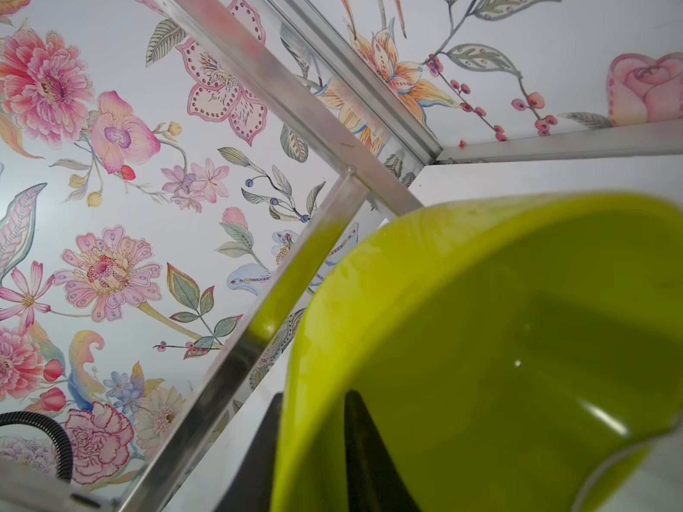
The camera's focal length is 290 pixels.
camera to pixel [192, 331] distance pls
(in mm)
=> Around 485 millimeters
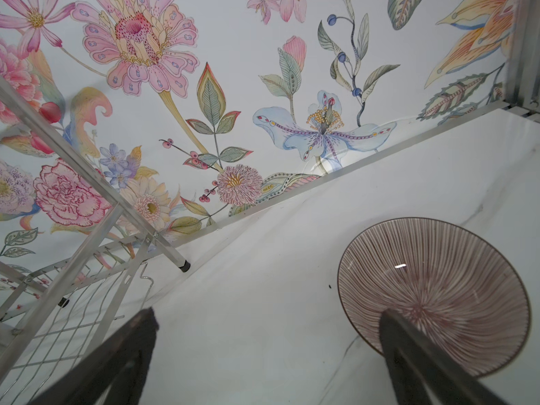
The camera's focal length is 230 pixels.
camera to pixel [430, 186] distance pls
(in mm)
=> Around 297 millimeters
